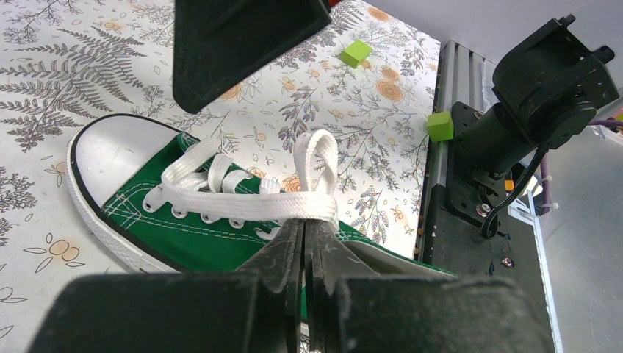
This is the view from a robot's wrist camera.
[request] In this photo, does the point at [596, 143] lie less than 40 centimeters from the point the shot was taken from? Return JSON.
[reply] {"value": false}
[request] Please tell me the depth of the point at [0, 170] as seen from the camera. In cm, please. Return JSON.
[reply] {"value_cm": 20.5}
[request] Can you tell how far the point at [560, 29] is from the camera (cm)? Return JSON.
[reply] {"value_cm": 26.6}
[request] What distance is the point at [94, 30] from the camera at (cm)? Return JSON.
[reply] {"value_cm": 30.6}
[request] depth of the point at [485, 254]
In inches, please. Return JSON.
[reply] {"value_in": 11.7}
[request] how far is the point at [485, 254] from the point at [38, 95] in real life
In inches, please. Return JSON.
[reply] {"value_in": 16.0}
